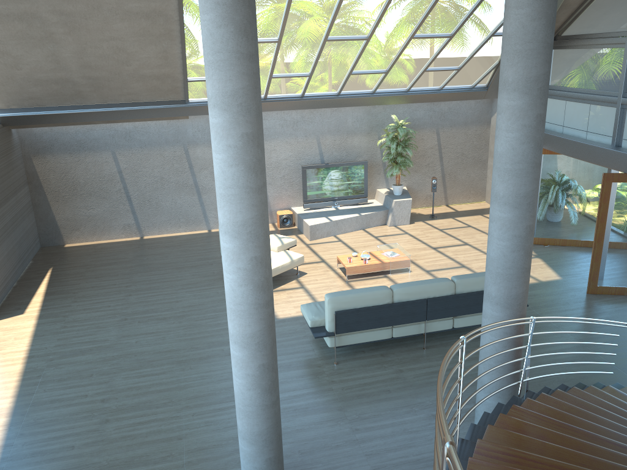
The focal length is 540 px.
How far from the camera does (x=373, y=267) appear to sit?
964 cm

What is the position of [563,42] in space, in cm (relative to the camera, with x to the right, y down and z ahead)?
(450, -346, 976)

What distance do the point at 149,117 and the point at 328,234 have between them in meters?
4.40

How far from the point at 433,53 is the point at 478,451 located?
8.22 metres

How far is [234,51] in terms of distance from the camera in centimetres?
360

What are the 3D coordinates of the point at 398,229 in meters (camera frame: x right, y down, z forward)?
(1.92, -0.13, 12.26)

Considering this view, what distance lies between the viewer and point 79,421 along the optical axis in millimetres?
6050

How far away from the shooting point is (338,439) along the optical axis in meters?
5.64

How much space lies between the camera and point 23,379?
690 centimetres

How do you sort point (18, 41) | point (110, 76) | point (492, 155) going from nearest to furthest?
point (18, 41)
point (110, 76)
point (492, 155)

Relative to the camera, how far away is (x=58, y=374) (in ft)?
22.9

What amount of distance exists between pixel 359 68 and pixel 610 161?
461 centimetres

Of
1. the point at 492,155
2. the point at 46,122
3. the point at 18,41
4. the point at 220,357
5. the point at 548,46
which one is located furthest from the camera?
the point at 492,155

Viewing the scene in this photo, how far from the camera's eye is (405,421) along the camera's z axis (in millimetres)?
5867

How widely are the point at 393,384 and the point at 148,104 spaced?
7083mm

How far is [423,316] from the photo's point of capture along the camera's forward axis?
7.11 m

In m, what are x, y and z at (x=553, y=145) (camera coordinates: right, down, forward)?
(4.36, -1.63, 9.88)

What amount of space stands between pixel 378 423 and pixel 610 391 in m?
2.50

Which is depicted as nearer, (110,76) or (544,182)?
(110,76)

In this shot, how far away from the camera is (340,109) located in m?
12.6

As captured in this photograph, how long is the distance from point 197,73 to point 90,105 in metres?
2.28

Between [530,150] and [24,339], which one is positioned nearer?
[530,150]

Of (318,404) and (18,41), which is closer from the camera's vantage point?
(318,404)
